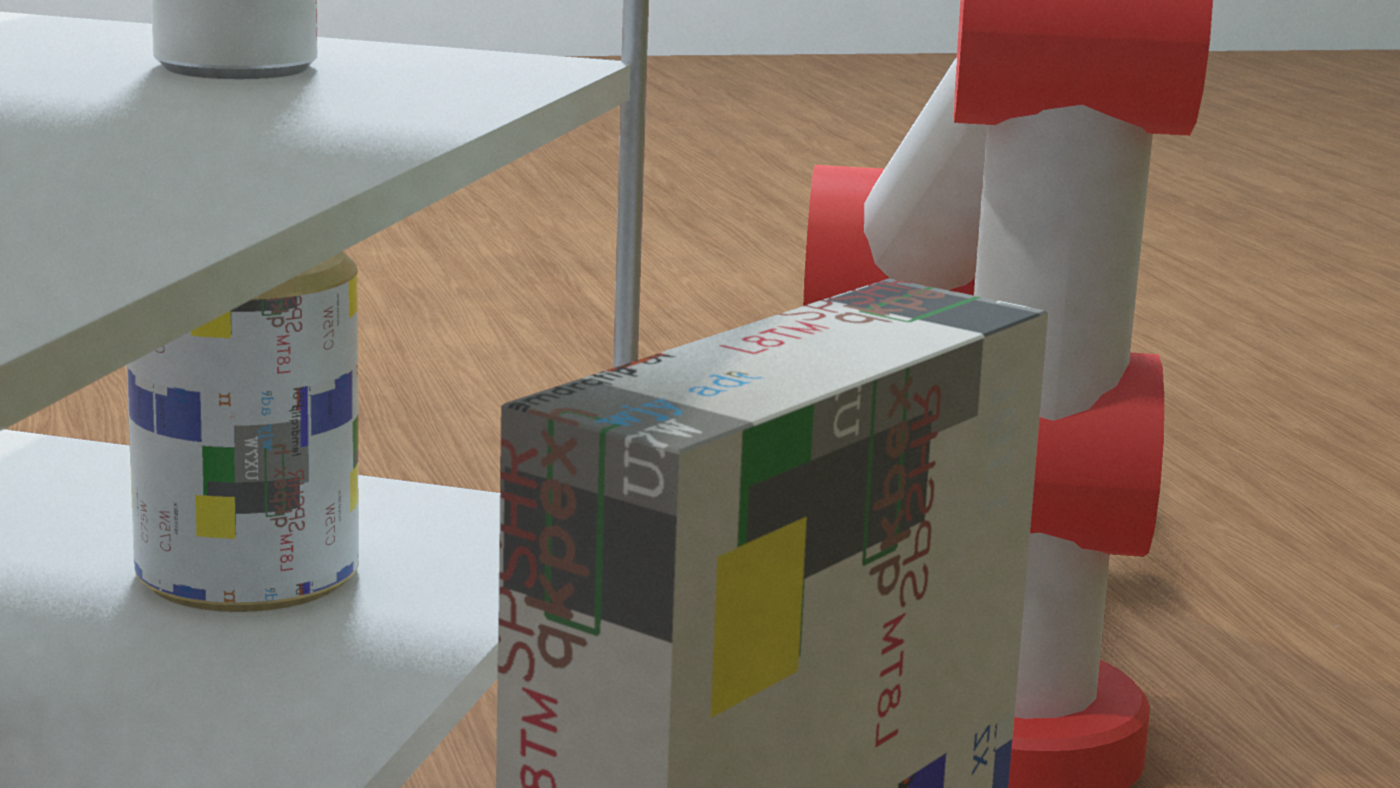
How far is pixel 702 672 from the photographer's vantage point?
0.56 metres

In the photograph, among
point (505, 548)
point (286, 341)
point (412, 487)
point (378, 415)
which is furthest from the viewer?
point (378, 415)

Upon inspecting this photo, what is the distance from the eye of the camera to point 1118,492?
984 millimetres

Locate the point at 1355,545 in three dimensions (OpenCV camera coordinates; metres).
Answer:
(0.387, 0.089, 1.363)

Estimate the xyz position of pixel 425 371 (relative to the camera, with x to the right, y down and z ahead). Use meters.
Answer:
(-0.194, -0.016, 1.635)

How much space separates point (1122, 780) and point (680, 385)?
1.698ft

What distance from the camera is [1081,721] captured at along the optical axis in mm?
1028

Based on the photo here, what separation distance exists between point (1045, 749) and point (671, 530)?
0.51 m

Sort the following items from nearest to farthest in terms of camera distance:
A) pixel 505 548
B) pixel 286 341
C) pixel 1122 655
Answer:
pixel 505 548 → pixel 286 341 → pixel 1122 655

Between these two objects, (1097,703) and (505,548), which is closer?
(505,548)

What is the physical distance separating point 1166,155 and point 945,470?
1970 mm

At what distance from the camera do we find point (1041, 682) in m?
1.02

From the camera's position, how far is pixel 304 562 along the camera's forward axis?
2.442 ft

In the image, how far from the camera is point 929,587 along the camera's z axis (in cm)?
64.5

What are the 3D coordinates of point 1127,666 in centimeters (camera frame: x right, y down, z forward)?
(21.8, 13.9, 117.8)

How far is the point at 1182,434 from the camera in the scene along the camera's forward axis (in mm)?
1559

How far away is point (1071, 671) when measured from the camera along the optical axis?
40.48 inches

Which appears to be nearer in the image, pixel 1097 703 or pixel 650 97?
pixel 1097 703

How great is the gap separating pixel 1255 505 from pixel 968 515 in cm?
81.5

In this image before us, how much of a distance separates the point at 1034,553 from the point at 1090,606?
0.04 meters

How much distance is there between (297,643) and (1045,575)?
1.310 feet

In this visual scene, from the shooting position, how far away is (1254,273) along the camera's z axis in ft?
6.62

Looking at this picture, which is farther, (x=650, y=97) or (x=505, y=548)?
(x=650, y=97)
